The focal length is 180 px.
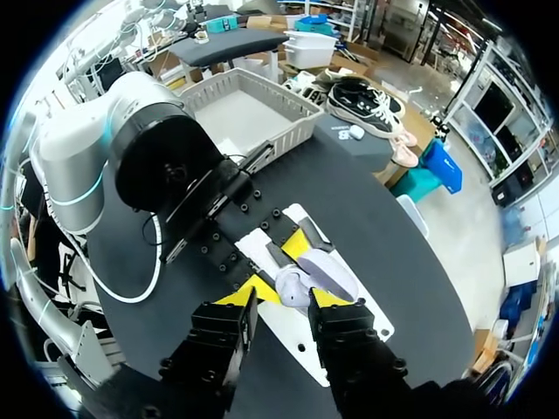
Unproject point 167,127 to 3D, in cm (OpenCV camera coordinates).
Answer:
(-6.1, -4.8, 7.4)

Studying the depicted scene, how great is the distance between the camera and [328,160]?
1.198 ft

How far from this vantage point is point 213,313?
74mm

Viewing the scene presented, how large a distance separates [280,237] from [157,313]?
1.022ft

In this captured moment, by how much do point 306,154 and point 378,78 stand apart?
231.8 cm

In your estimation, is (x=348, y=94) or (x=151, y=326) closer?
(x=151, y=326)

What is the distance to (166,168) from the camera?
0.093 m

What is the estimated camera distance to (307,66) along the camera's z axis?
1.176 metres

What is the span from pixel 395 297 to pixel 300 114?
0.425m

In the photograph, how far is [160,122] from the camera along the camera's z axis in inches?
2.69

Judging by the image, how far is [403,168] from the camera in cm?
90.2

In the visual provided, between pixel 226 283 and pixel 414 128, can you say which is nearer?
pixel 226 283

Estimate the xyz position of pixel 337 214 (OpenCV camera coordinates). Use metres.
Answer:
(0.097, -0.009, 0.322)

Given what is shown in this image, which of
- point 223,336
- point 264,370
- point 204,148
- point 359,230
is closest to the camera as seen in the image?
point 223,336

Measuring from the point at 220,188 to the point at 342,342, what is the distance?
123mm

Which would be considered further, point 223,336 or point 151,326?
point 151,326

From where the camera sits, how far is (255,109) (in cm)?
42.6

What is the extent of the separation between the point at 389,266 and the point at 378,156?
1.394ft

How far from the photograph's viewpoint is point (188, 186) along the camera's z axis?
12.5 cm

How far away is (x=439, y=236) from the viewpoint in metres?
1.096

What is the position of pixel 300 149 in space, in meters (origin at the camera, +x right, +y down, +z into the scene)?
(0.036, -0.149, 0.374)

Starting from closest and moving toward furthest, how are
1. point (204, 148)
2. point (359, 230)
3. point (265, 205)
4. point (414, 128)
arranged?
point (204, 148) → point (265, 205) → point (359, 230) → point (414, 128)

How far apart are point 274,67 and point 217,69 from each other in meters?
0.574
